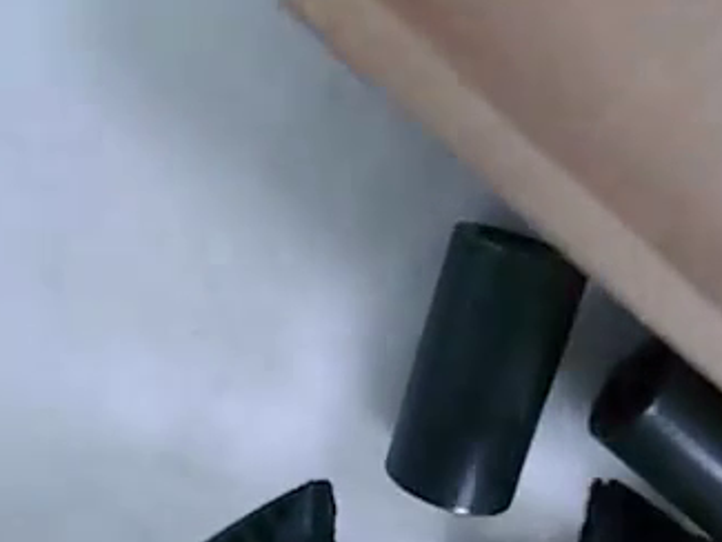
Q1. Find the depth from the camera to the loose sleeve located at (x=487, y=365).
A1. Estimated at 0.137 metres.

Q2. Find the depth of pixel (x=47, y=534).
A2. Estimated at 0.170 metres.

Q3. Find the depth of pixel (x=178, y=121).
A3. Estimated at 0.155 metres.

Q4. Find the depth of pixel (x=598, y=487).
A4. Estimated at 0.133 metres.

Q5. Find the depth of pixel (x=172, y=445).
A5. Estimated at 0.164 metres.

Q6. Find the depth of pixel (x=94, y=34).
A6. Estimated at 0.154 metres.

